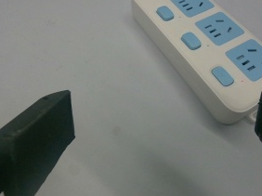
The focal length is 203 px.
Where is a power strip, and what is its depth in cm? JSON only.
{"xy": [209, 44], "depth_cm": 17.7}
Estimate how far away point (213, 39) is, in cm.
18.0
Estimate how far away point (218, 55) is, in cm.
17.1
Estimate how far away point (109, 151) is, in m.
0.159
